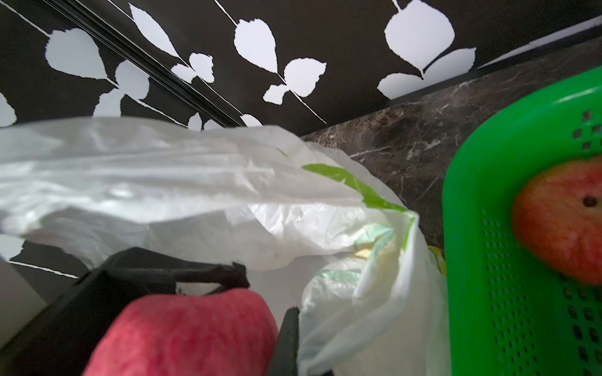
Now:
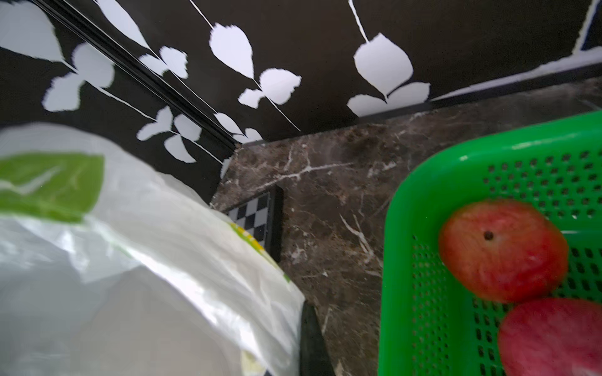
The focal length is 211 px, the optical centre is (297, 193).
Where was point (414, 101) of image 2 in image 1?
[457, 72]
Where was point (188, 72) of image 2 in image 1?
[214, 75]
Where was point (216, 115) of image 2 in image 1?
[242, 117]
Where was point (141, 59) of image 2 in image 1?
[172, 69]
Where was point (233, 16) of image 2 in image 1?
[257, 10]
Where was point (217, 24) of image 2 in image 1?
[241, 21]
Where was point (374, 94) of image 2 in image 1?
[408, 71]
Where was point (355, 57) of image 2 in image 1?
[386, 31]
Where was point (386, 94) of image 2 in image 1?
[422, 69]
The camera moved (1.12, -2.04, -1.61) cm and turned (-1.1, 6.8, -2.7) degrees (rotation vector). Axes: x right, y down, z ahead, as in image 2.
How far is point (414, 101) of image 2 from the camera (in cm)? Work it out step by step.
Match in image 1: (457, 72)
Lens distortion: small, but non-square pixels can throw off triangulation
Depth: about 35.6 cm
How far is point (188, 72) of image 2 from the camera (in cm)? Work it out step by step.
Match in image 1: (214, 75)
Lens distortion: small, but non-square pixels can throw off triangulation
Depth: about 50.0 cm
